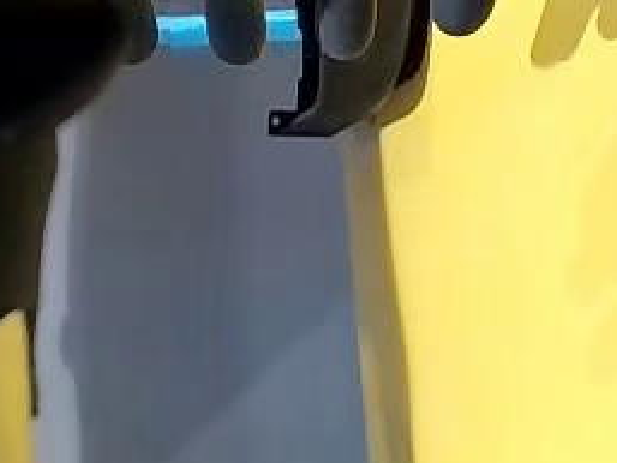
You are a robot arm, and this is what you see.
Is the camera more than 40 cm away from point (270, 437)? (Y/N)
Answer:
Y
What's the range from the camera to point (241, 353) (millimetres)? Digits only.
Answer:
886
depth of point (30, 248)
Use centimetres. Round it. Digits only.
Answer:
8
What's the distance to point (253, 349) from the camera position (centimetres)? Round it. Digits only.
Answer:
89
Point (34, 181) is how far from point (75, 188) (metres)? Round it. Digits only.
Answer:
0.88
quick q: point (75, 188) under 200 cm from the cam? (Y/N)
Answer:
Y
